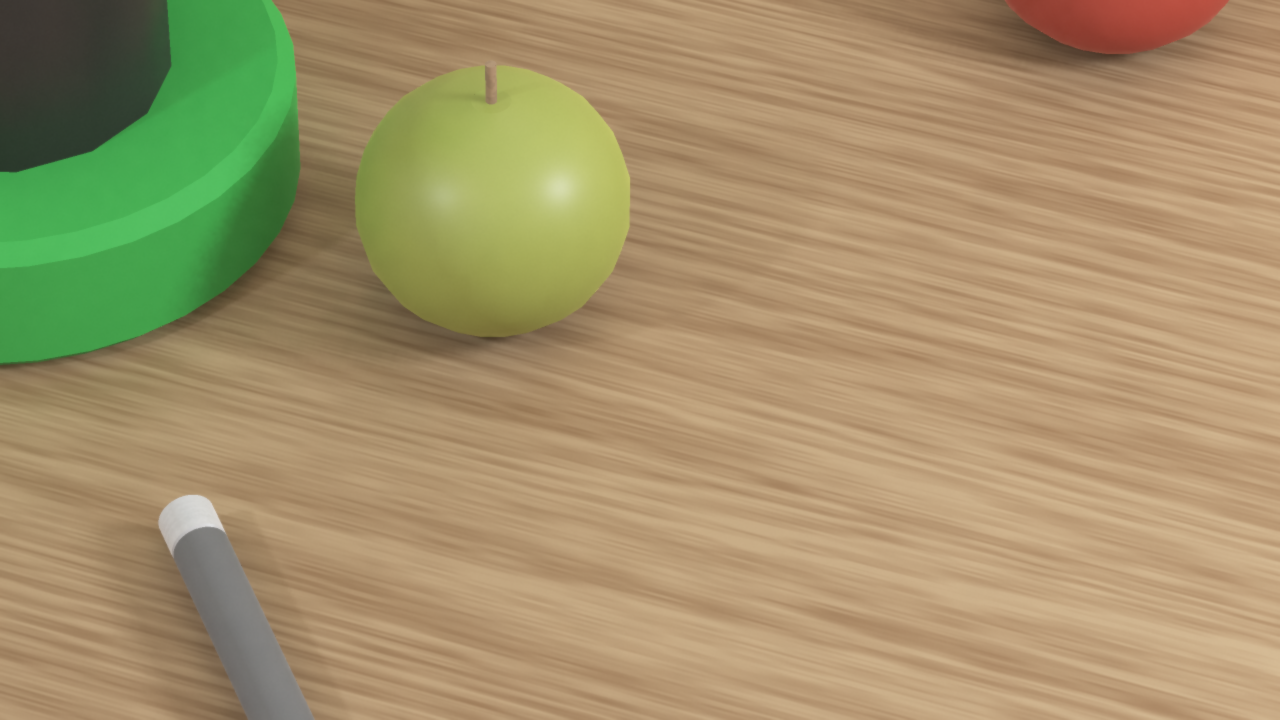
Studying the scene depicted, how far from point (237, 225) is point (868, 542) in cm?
16.2

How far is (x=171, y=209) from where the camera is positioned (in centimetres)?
115.8

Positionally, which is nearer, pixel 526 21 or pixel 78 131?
pixel 78 131

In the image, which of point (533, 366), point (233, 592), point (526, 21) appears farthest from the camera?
point (526, 21)

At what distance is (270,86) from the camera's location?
1188 millimetres

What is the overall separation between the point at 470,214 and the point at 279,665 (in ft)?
0.38

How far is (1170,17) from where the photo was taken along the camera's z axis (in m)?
1.23

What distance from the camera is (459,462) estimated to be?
45.08 inches

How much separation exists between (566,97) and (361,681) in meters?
0.15

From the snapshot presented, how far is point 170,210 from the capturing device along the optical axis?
115.8 centimetres

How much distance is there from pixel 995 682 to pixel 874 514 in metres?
0.06

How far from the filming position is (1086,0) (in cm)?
122.3

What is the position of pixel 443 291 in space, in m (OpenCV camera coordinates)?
(-0.043, -0.015, 1.148)

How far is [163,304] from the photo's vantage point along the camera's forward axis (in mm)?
1169

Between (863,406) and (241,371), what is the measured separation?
13.8 centimetres

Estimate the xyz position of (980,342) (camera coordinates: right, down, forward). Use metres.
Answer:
(0.076, -0.004, 1.176)

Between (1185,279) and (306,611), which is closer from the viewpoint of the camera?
(306,611)

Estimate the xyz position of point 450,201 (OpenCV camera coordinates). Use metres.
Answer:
(-0.041, -0.034, 1.139)

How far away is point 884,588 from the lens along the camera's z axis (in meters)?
1.12

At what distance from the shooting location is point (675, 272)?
1194mm

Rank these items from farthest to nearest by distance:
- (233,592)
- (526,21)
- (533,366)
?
(526,21) > (533,366) > (233,592)

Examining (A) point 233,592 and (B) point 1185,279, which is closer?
(A) point 233,592

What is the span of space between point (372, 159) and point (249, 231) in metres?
0.04
